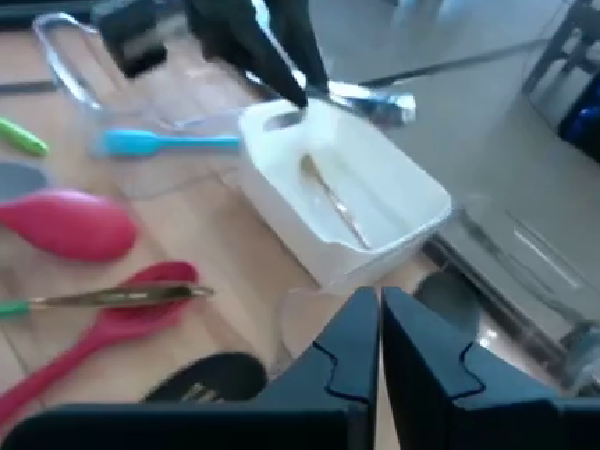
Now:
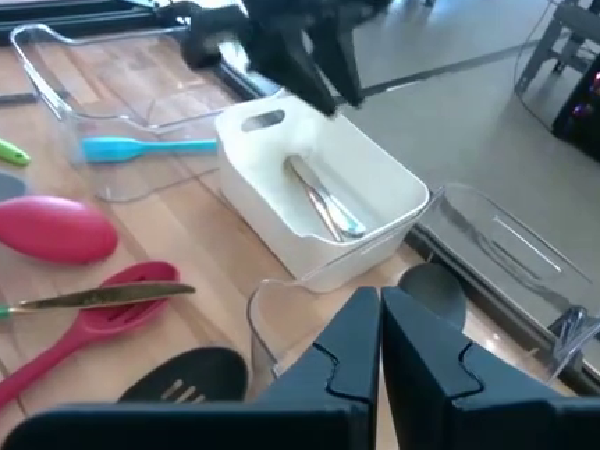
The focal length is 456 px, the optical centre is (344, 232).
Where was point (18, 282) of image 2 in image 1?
[39, 277]
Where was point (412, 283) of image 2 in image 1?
[429, 292]
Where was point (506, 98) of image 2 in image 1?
[513, 96]
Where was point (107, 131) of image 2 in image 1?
[127, 124]
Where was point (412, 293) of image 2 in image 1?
[427, 301]
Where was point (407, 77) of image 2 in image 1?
[415, 71]
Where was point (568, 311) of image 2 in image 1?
[580, 325]
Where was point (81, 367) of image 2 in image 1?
[102, 367]
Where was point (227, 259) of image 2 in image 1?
[246, 261]
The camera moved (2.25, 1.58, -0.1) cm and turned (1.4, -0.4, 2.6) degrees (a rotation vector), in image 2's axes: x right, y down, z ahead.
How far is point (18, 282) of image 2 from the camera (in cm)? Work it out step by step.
Match in image 1: (39, 277)
Lens distortion: small
Without the rotation = (39, 277) rotated by (-1.4, 0.4, -2.6) degrees = (45, 302)
Disparity in x = 45 - 18 = 27 px
Pixels from centre = 45 - 344 = -299 px
Depth = (focal length · move right - pixels from centre · move ahead) / disparity = (456 · 2.25 - (-299) · (-0.1)) / 27 = (1026 - 29.9) / 27 = 996.1 / 27 = 36.9 cm
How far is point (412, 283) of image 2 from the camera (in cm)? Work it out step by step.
Match in image 1: (429, 292)
Lens distortion: small
Without the rotation = (429, 292) rotated by (-1.4, 0.4, -2.6) degrees = (435, 299)
Disparity in x = 435 - 412 = 23 px
Pixels from centre = 435 - 344 = 91 px
Depth = (focal length · move right - pixels from centre · move ahead) / disparity = (456 · 2.25 - 91 · (-0.1)) / 23 = (1026 - (-9.1)) / 23 = 1035.1 / 23 = 45.0 cm
